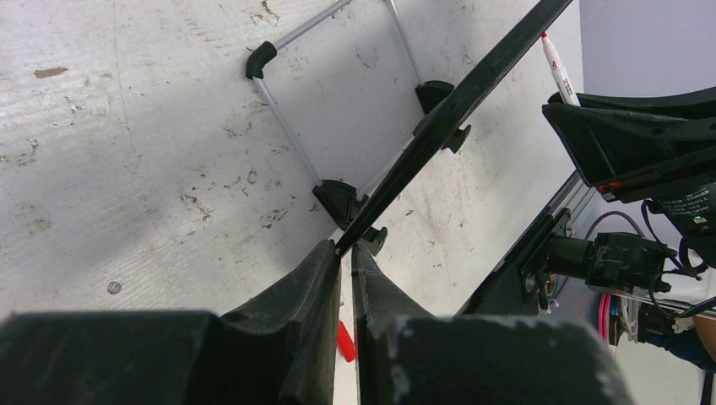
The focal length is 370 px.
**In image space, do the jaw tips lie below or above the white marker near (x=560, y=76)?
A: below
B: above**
A

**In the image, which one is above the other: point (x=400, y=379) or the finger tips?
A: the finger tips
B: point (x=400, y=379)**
A

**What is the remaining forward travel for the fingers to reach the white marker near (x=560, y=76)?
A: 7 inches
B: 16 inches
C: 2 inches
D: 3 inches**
A

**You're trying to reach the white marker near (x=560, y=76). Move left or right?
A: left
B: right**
B

